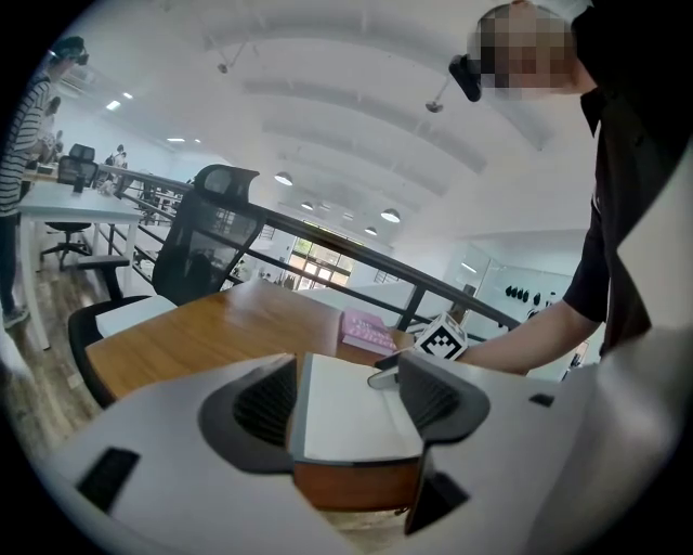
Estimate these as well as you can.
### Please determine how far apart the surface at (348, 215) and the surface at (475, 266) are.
456 centimeters

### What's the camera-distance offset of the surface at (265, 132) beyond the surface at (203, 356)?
323 centimeters

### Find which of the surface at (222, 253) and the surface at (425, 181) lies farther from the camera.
the surface at (425, 181)

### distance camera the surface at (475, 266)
345 centimeters

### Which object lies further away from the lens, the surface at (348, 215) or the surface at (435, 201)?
the surface at (348, 215)

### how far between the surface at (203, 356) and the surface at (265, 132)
561 centimeters

